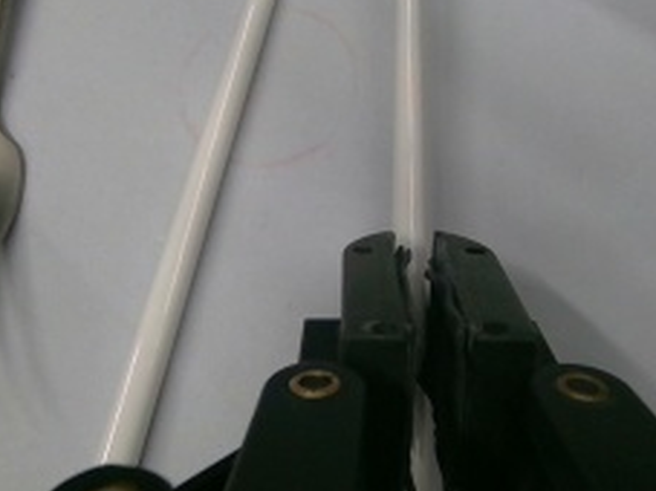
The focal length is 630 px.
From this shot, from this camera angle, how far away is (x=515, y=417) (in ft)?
0.232

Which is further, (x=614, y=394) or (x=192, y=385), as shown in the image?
(x=192, y=385)

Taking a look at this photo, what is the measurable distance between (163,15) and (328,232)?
0.065m

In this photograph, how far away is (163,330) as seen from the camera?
12.0 cm

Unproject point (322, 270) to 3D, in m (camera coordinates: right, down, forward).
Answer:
(-0.001, 0.005, 0.119)

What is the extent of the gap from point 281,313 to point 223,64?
2.21 inches

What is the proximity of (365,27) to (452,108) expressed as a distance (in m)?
0.027

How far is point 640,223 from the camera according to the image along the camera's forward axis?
0.113 metres

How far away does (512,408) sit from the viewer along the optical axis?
0.071 m

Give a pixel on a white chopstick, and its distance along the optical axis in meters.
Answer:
(408, 64), 0.129 meters

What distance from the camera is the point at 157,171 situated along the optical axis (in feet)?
0.426

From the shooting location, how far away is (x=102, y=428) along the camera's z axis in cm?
11.6

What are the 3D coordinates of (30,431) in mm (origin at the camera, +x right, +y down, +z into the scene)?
(-54, 34, 117)

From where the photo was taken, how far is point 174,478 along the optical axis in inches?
4.34

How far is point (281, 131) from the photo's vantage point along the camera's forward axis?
0.423 feet

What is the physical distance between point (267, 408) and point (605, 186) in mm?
83

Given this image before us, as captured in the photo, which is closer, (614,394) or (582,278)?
(614,394)

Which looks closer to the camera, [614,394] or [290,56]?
[614,394]
